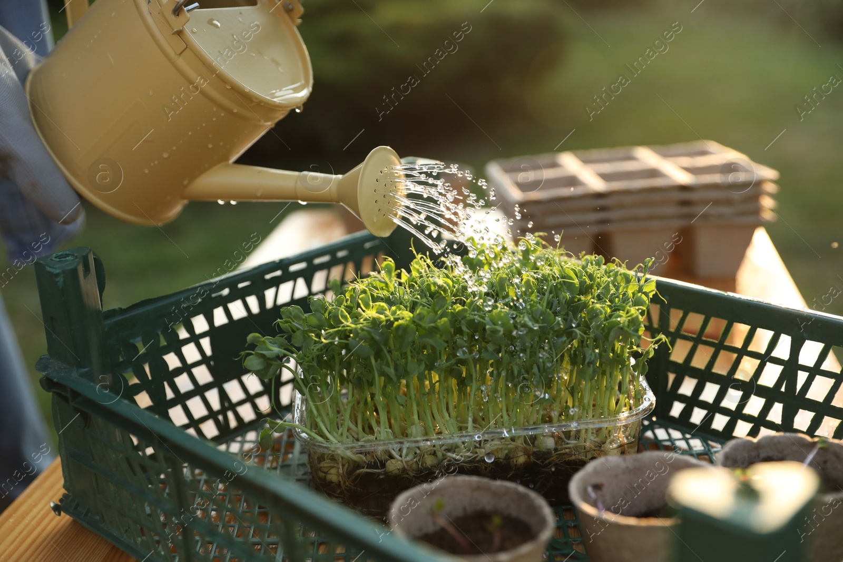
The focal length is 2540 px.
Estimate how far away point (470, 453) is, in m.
1.314
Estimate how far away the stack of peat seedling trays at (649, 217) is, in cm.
173.7
